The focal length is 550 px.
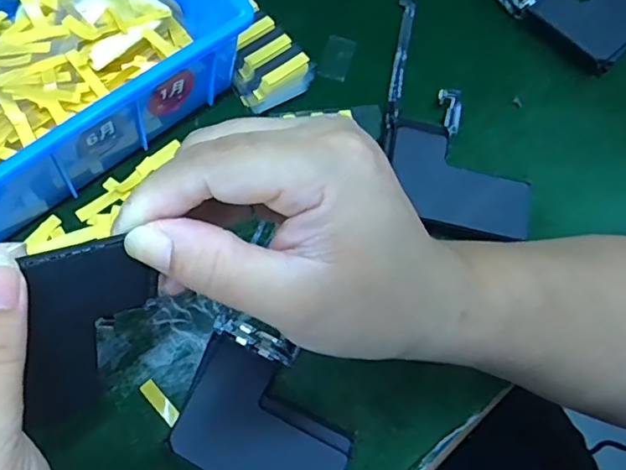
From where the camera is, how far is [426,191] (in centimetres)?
31.3

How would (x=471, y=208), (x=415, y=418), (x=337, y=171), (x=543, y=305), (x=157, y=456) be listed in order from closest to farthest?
(x=337, y=171) → (x=543, y=305) → (x=157, y=456) → (x=415, y=418) → (x=471, y=208)

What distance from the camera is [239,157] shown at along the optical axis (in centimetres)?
15.2

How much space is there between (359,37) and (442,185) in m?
0.120

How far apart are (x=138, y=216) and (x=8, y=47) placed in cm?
19.3

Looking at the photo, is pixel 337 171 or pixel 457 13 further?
pixel 457 13

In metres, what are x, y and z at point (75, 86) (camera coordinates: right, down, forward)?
(-0.128, -0.080, 0.280)

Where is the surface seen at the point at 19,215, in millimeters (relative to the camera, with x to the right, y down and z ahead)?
(-158, -10, 274)

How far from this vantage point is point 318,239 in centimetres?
16.1

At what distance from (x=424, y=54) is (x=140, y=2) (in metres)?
0.175

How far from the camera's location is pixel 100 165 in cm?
29.4

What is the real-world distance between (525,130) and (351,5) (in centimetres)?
14.1

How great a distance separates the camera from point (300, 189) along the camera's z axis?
6.07 inches

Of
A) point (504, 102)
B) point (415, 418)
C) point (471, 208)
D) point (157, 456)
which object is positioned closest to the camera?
point (157, 456)

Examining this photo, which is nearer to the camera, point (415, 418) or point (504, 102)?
point (415, 418)

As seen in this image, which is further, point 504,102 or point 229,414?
point 504,102

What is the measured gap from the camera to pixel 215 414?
0.807ft

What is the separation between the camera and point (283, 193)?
15.5cm

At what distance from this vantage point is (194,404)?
24.6cm

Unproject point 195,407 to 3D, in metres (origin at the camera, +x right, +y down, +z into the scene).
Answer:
(-0.055, 0.080, 0.245)

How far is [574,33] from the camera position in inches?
14.84

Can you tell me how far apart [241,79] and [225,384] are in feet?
0.585
